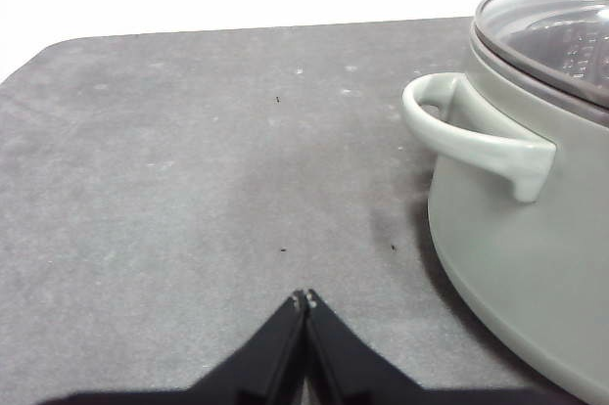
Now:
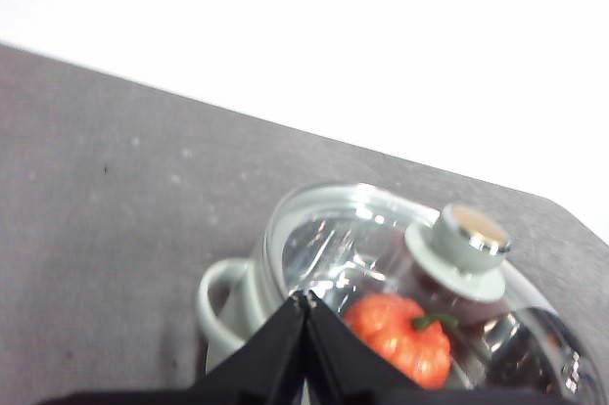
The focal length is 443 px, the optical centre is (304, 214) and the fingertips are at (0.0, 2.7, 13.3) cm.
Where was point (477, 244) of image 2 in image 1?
out of view
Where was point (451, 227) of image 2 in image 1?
out of view
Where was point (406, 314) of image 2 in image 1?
out of view
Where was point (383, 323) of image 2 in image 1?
out of view
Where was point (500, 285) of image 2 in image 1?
out of view
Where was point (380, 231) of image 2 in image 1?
out of view
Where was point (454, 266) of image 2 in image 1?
out of view
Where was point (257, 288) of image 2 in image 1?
[487, 94]
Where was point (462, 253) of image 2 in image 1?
out of view
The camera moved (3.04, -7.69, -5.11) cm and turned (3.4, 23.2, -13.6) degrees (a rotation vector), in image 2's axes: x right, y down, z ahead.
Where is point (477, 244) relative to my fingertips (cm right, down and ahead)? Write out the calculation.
Same point in image 1: out of view, so can't triangulate
Depth ≈ 26.1 cm
Right of the camera = (x - centre x) × depth / focal length = (477 - 304) × 26.1 / 443 = 10.2 cm
Down from the camera = (y - centre y) × depth / focal length = (244 - 214) × 26.1 / 443 = 1.8 cm
From the fingertips = (right, down, depth) - fingertips = (10.2, 1.8, 26.1) - (0.0, 2.7, 13.3) = (10.2, -0.9, 12.8) cm
If I closed now, would that point be between the fingertips? no
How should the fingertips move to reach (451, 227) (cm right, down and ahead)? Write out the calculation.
Same point in image 1: out of view, so can't triangulate
Depth ≈ 26.8 cm
Right of the camera = (x - centre x) × depth / focal length = (451 - 304) × 26.8 / 443 = 8.9 cm
Down from the camera = (y - centre y) × depth / focal length = (227 - 214) × 26.8 / 443 = 0.8 cm
From the fingertips = (right, down, depth) - fingertips = (8.9, 0.8, 26.8) - (0.0, 2.7, 13.3) = (8.9, -1.9, 13.5) cm
If I closed now, would that point be between the fingertips? no
